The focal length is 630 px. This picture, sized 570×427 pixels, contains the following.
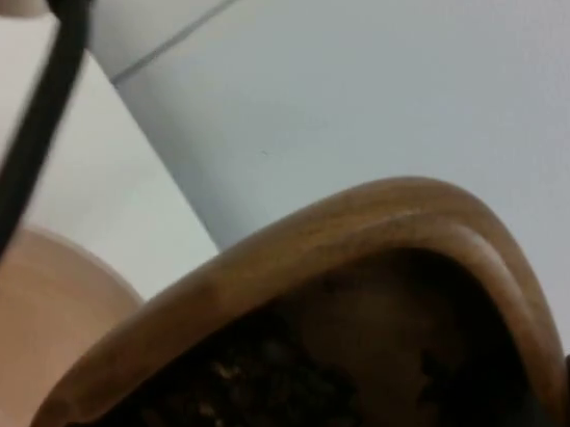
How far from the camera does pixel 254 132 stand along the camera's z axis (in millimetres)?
510

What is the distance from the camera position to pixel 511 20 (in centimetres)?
37.0

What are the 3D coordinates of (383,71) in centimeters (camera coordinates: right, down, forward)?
(6.6, -9.5, 42.7)

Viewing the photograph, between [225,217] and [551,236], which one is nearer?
[551,236]

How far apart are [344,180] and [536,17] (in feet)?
0.602

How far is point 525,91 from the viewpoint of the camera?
39.2 centimetres

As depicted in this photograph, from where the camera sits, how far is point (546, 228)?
1.443ft

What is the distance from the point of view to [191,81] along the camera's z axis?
50.9 cm

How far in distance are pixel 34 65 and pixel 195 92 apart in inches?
4.67

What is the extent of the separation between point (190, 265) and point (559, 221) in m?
0.283

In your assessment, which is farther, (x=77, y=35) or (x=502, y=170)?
(x=502, y=170)

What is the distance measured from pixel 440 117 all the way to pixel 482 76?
0.041 metres

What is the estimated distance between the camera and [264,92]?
1.581ft

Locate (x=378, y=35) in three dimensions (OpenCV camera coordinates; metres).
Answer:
(0.060, -0.115, 0.414)

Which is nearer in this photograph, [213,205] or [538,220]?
[538,220]

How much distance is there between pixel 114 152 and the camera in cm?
49.7

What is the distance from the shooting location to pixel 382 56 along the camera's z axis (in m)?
0.421
